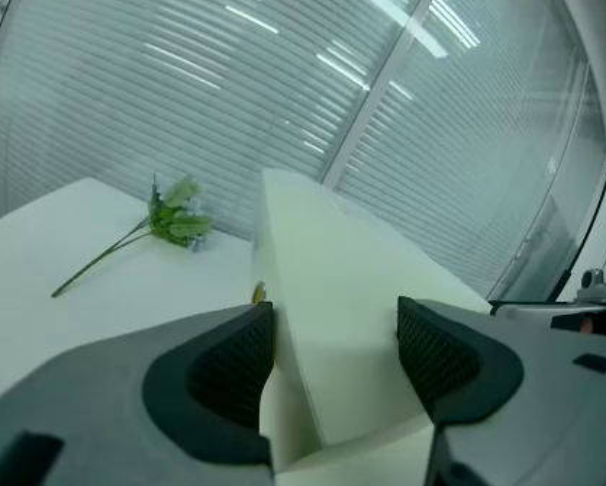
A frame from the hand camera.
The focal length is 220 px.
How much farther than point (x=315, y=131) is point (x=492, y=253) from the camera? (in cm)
approximately 36.7 cm
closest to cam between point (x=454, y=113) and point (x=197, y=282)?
point (x=197, y=282)
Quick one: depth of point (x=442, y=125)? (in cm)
approximately 47.7 cm
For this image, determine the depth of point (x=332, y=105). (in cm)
approximately 41.7 cm
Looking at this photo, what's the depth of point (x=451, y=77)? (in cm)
approximately 40.6 cm
